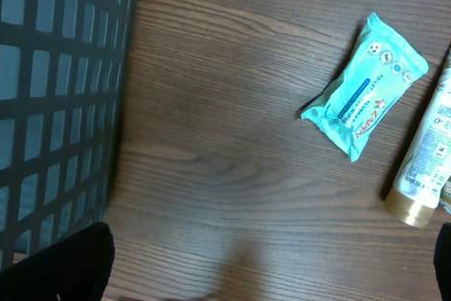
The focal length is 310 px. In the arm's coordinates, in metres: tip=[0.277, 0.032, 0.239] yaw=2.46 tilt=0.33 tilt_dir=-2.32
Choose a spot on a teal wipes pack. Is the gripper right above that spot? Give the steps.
Teal wipes pack: at (386, 66)
Where the gripper would land: (263, 133)
Gap right in the image: about 0.122 m
Gap up in the image: about 0.073 m
Image right, in the arm's axes = (cos(yaw), sin(yaw)) = (cos(2.46), sin(2.46)) = (-0.777, 0.630)
Image up, in the arm's axes = (-sin(yaw), cos(yaw)) = (-0.630, -0.777)
Move = gap right * image right + gap up * image up = 0.122 * (-0.777, 0.630) + 0.073 * (-0.630, -0.777) = (-0.141, 0.020) m
Goal = tip + move = (0.277, 0.032) + (-0.141, 0.020) = (0.136, 0.052) m
Distance to move = sqrt((-0.141)^2 + 0.020^2) = 0.142 m
Lined up (within 0.02 m)? 0.142 >= 0.02, so no
